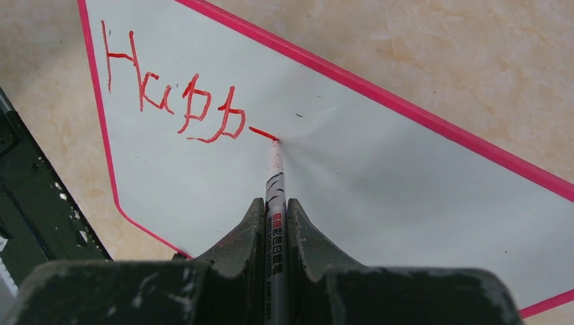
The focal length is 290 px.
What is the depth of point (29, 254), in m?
0.379
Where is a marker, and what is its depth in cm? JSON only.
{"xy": [275, 294], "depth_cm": 8.8}
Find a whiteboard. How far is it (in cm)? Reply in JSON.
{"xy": [417, 196], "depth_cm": 17.1}
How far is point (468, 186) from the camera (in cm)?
15.5
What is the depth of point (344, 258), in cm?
7.7
